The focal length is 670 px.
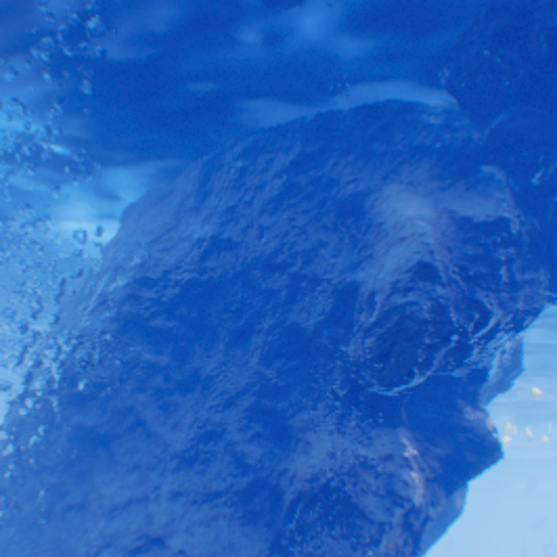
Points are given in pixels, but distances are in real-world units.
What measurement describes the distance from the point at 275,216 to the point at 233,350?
2445 millimetres

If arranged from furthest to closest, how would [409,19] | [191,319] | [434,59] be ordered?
1. [191,319]
2. [434,59]
3. [409,19]

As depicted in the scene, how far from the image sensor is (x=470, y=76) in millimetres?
10105

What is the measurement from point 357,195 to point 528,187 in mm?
2530

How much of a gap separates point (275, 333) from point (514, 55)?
17.7 ft

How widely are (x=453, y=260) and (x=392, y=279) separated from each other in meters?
1.00

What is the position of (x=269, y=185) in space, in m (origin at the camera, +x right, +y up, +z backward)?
(-0.23, 1.53, -11.69)

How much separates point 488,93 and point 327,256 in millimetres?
3273

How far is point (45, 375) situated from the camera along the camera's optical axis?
1254 cm

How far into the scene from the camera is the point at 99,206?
566 inches

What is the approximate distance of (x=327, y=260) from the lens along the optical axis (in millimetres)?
11000

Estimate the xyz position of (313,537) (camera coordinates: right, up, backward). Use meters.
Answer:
(0.47, -3.86, -9.67)

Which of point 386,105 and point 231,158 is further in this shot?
point 231,158

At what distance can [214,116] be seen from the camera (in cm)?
1157

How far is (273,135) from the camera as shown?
1186cm

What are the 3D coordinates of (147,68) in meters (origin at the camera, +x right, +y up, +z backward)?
(-2.06, 3.16, -10.44)

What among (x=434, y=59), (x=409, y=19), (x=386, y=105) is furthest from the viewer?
(x=386, y=105)

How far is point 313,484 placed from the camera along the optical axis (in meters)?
9.88

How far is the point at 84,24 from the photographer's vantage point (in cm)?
958

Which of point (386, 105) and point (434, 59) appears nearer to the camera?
point (434, 59)

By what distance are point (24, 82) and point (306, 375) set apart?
6.58 metres

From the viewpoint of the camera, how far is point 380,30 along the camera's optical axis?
9.86 meters

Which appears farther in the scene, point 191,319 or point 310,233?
point 191,319
